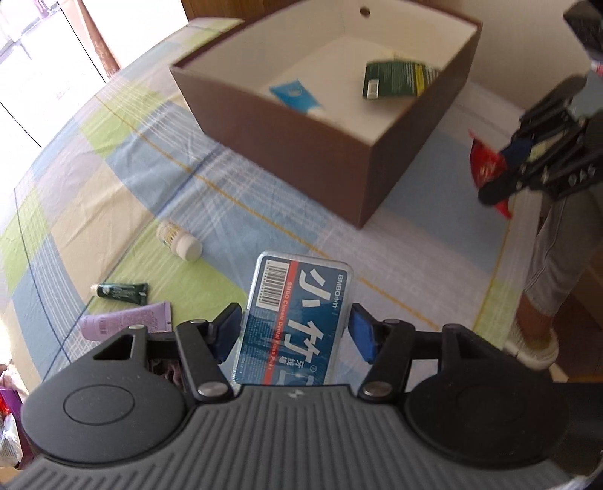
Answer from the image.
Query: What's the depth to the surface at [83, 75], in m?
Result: 1.823 m
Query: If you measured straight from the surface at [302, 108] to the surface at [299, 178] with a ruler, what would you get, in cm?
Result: 10.0 cm
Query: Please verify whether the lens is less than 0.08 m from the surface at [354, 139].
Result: Nope
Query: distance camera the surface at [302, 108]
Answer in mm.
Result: 302 mm
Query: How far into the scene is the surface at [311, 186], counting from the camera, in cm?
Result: 26.0 cm
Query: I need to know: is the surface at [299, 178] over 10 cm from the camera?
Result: Yep
